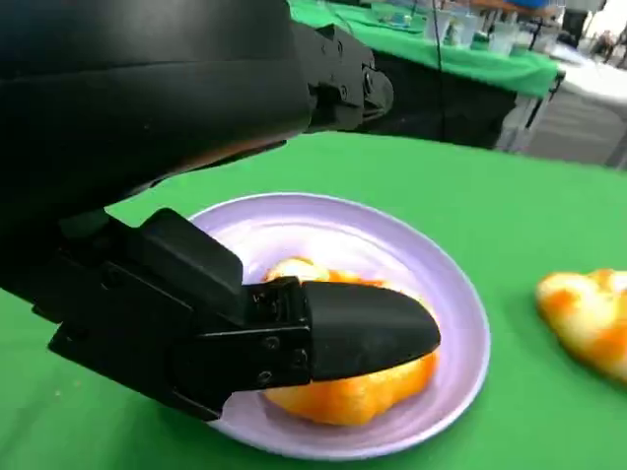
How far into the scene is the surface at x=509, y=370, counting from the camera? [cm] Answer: Maybe 21.5 centimetres.
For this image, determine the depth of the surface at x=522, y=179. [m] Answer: Roughly 0.467 metres from the viewpoint.
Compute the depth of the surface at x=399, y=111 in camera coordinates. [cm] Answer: It's 83.2 centimetres away.
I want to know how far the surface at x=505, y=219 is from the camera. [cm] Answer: It's about 37.1 centimetres away.
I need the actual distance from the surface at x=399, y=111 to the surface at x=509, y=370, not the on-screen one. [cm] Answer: Roughly 71.0 centimetres in a straight line.
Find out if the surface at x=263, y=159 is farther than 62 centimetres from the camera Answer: no
